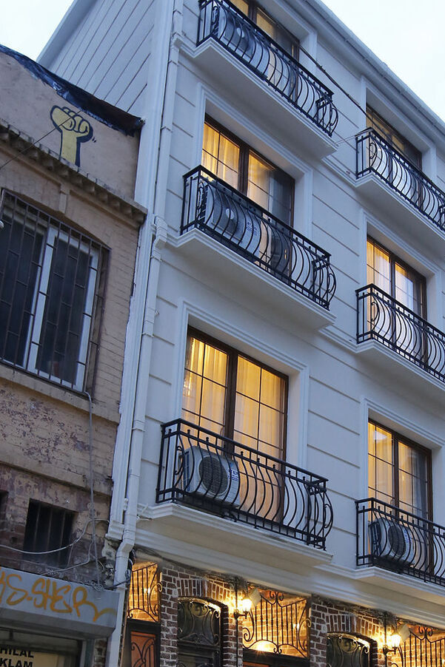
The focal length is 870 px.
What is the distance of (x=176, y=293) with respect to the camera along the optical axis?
456 inches

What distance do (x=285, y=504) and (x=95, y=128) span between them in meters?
5.49

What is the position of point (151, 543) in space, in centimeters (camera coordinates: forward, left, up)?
(1002, 83, -245)

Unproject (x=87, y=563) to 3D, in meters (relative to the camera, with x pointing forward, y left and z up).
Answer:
(9.39, 1.48, -2.51)

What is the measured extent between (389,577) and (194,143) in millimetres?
6806

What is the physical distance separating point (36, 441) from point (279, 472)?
365 centimetres

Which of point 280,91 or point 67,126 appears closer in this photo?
point 67,126

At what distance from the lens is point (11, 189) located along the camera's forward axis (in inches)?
405

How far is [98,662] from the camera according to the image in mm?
9171

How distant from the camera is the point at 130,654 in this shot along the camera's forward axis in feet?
31.2

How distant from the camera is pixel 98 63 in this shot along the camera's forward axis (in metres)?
15.1

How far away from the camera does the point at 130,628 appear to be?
957 cm

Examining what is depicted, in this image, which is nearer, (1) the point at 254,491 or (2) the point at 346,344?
(1) the point at 254,491

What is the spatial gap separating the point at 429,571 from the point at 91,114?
8.46m

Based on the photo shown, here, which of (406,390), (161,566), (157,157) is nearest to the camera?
(161,566)

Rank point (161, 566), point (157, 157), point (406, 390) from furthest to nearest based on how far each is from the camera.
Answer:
1. point (406, 390)
2. point (157, 157)
3. point (161, 566)

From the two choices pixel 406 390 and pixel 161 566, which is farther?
pixel 406 390

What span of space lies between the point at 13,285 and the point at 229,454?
3.40 m

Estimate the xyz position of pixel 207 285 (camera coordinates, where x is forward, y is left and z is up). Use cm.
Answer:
(1203, 19, 62)

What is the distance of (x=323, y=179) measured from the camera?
1496 centimetres

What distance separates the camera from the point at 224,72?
13.2 meters

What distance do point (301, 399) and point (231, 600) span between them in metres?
3.33

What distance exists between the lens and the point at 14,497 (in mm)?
9086
